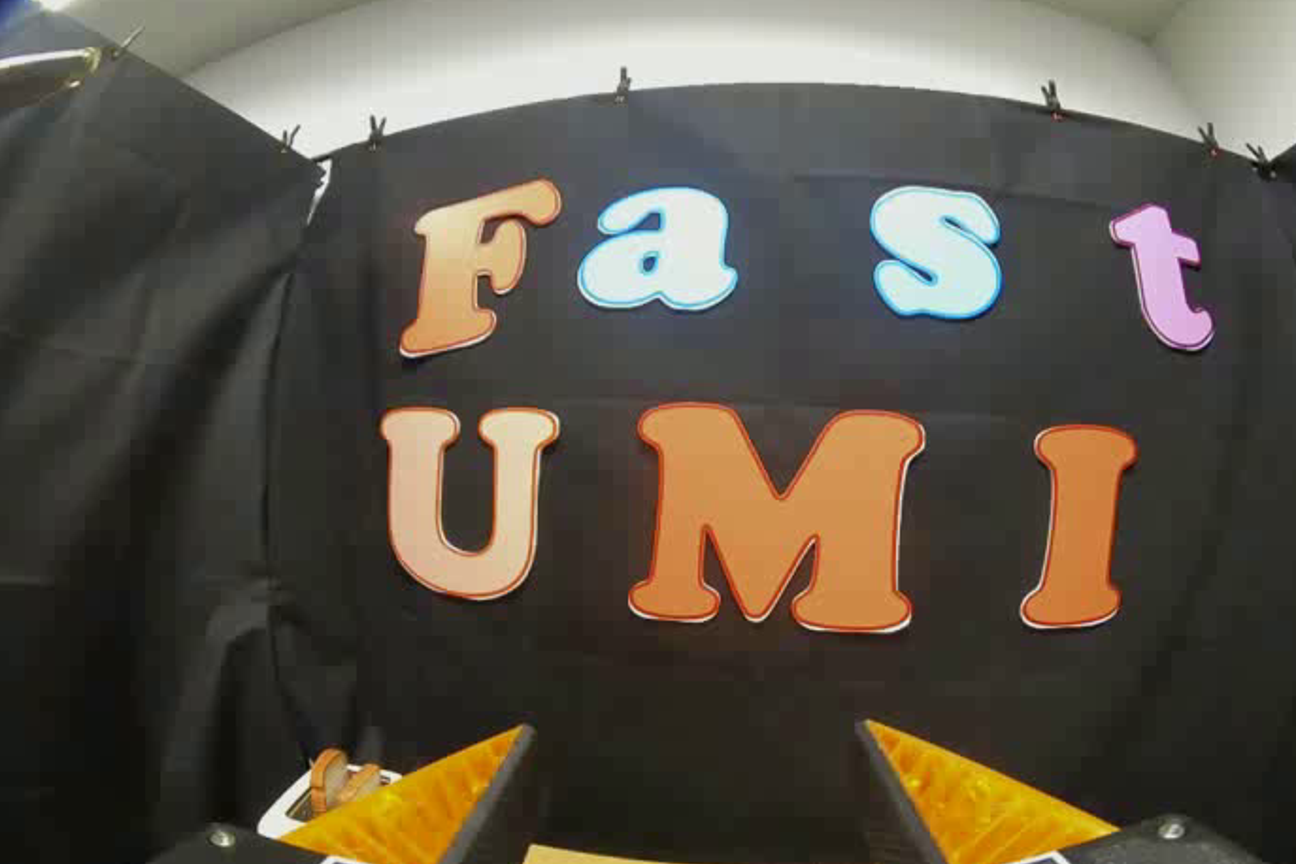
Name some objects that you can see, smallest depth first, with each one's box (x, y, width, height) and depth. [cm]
orange letter: [1021, 424, 115, 204]; 68.1 cm
purple letter: [1111, 206, 102, 145]; 68.3 cm
orange letter: [628, 404, 296, 230]; 72.5 cm
blue letter: [872, 187, 130, 132]; 73.7 cm
blue letter: [577, 187, 161, 124]; 80.0 cm
orange letter: [381, 407, 179, 193]; 83.4 cm
orange letter: [400, 179, 160, 179]; 85.3 cm

